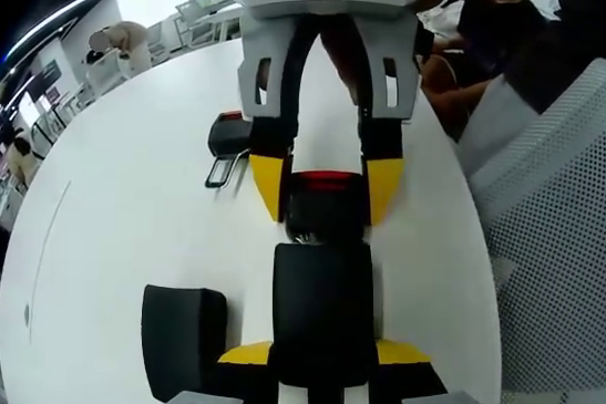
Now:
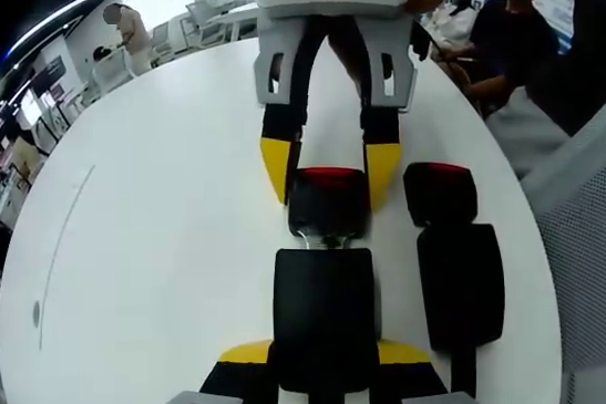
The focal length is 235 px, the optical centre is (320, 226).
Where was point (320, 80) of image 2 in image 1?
hidden
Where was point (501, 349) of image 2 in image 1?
hidden
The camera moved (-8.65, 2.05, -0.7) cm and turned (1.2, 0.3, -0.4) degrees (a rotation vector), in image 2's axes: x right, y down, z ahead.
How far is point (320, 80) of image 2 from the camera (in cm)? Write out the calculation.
Same point in image 1: hidden, so can't triangulate
Depth by eye ~ 26.4 cm
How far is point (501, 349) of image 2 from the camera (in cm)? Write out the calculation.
Same point in image 1: hidden, so can't triangulate
Depth by eye ~ 11.3 cm
